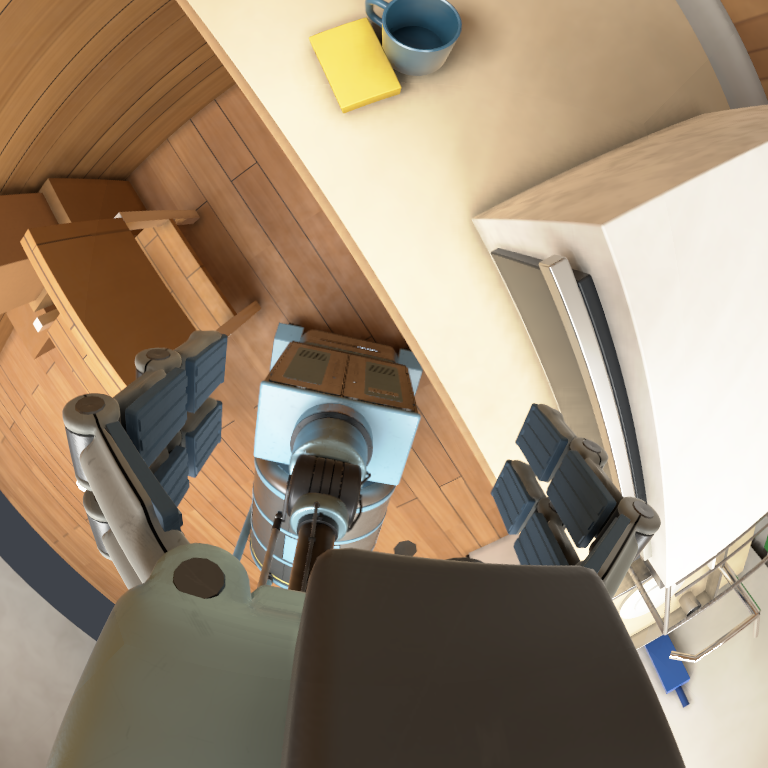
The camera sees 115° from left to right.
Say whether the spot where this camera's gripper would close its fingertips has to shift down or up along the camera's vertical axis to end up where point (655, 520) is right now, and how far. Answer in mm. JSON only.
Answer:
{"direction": "down", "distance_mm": 23}

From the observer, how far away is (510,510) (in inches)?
5.62

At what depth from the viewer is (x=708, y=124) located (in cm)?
28.2

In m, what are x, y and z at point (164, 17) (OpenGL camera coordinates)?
(-0.526, 0.878, -0.506)

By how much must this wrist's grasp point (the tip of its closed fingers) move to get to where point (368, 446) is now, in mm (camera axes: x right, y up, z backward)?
(-32, -132, -751)

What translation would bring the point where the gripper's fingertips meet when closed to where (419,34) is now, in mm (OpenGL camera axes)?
(51, 477, -208)

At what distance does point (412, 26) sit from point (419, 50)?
118 millimetres

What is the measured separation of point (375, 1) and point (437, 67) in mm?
121

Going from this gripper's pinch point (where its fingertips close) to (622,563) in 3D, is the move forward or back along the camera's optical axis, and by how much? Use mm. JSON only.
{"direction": "back", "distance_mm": 75}

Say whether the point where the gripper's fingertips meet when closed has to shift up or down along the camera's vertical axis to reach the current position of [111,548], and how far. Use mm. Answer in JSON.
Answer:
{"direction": "down", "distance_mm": 27}

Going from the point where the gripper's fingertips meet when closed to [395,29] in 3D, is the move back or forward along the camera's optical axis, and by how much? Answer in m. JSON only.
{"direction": "forward", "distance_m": 0.202}

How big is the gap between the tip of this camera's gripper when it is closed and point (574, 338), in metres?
0.19

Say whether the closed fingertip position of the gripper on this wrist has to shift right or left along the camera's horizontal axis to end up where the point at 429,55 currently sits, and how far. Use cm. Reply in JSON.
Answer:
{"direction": "right", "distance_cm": 5.6}

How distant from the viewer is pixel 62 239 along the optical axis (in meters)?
0.56

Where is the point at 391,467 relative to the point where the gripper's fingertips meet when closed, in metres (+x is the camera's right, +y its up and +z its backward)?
(0.024, -0.203, -0.840)

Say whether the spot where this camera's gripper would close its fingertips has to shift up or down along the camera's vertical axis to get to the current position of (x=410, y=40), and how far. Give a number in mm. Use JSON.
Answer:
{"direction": "up", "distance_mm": 467}

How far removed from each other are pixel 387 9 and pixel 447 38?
0.10 m

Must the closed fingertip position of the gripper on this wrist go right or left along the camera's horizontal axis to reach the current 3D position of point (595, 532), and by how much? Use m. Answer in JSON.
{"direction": "right", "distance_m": 0.067}

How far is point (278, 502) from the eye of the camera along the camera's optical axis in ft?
3.17

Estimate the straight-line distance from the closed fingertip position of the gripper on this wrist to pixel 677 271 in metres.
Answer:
0.22
